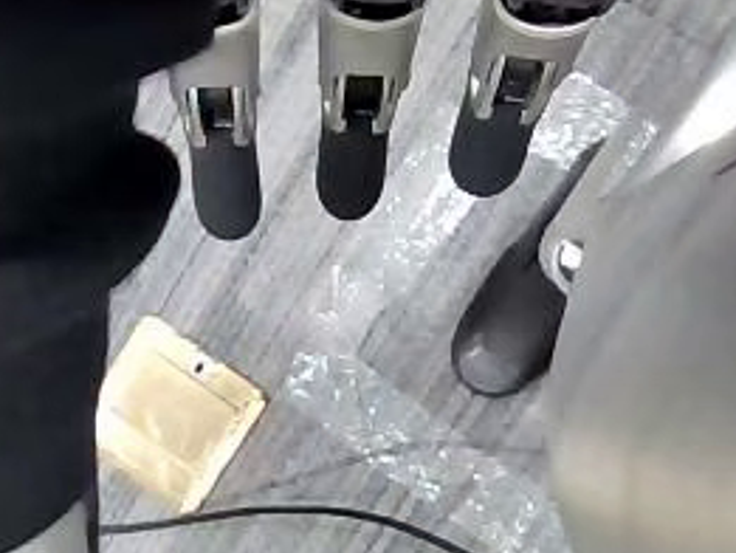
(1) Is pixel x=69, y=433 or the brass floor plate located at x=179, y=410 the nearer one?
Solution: pixel x=69, y=433
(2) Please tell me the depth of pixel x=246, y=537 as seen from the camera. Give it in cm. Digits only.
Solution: 65.4
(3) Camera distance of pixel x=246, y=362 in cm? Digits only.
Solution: 68.2
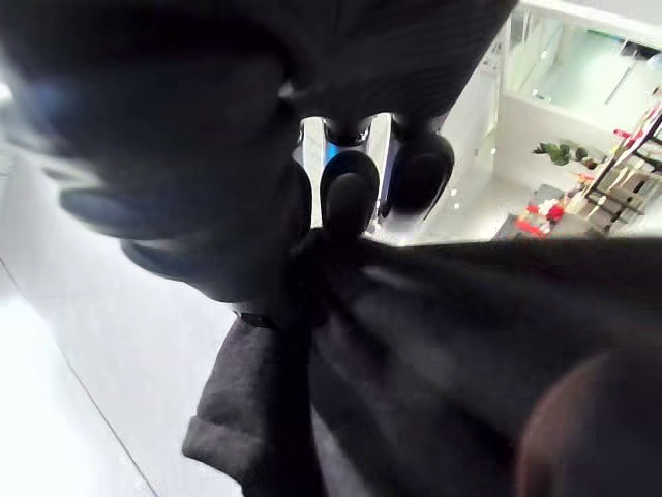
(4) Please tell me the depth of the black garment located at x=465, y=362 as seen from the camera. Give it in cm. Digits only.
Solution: 7.6
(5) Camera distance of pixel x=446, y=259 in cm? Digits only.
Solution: 8.7
